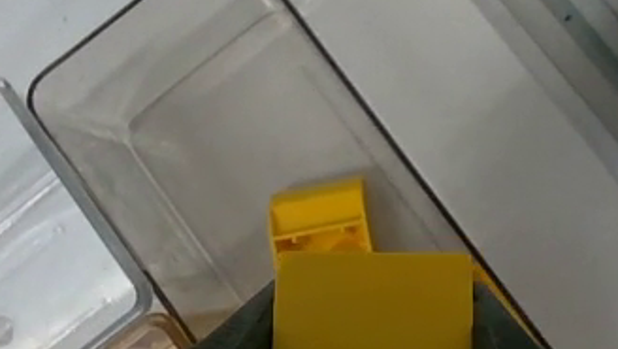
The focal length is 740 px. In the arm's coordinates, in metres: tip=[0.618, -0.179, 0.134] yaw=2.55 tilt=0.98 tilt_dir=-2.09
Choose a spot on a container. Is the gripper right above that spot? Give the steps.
Container: pixel (202, 153)
Spot straight below the gripper: (377, 299)
Error right in the image ≈ -0.081 m
Error up in the image ≈ 0.048 m
Image right, in the arm's axes = (cos(yaw), sin(yaw)) = (cos(2.55), sin(2.55)) = (-0.830, 0.558)
Image up, in the arm's axes = (-sin(yaw), cos(yaw)) = (-0.558, -0.830)
Move = error right × image right + error up × image up = -0.081 × (-0.830, 0.558) + 0.048 × (-0.558, -0.830) = (0.040, -0.085) m
New position = tip + move = (0.618, -0.179) + (0.040, -0.085) = (0.658, -0.264) m
Distance to move = √(0.040² + (-0.085)²) = 0.094 m
Lined up (within 0.02 m)? 0.094 ≥ 0.02, so no
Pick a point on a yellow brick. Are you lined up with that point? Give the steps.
Yellow brick: pixel (372, 314)
Spot straight below the gripper: (377, 299)
Error right in the image ≈ 0.004 m
Error up in the image ≈ -0.002 m
Image right, in the arm's axes = (cos(yaw), sin(yaw)) = (cos(2.55), sin(2.55)) = (-0.830, 0.558)
Image up, in the arm's axes = (-sin(yaw), cos(yaw)) = (-0.558, -0.830)
Move = error right × image right + error up × image up = 0.004 × (-0.830, 0.558) + (-0.002) × (-0.558, -0.830) = (-0.002, 0.004) m
New position = tip + move = (0.618, -0.179) + (-0.002, 0.004) = (0.616, -0.175) m
Distance to move = √((-0.002)² + 0.004²) = 0.004 m
Lined up (within 0.02 m)? 0.004 < 0.02, so yes
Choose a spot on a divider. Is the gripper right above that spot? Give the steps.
Divider: pixel (98, 200)
Spot straight below the gripper: (377, 299)
Error right in the image ≈ -0.088 m
Error up in the image ≈ 0.025 m
Image right, in the arm's axes = (cos(yaw), sin(yaw)) = (cos(2.55), sin(2.55)) = (-0.830, 0.558)
Image up, in the arm's axes = (-sin(yaw), cos(yaw)) = (-0.558, -0.830)
Move = error right × image right + error up × image up = -0.088 × (-0.830, 0.558) + 0.025 × (-0.558, -0.830) = (0.059, -0.070) m
New position = tip + move = (0.618, -0.179) + (0.059, -0.070) = (0.677, -0.249) m
Distance to move = √(0.059² + (-0.070)²) = 0.092 m
Lined up (within 0.02 m)? 0.092 ≥ 0.02, so no
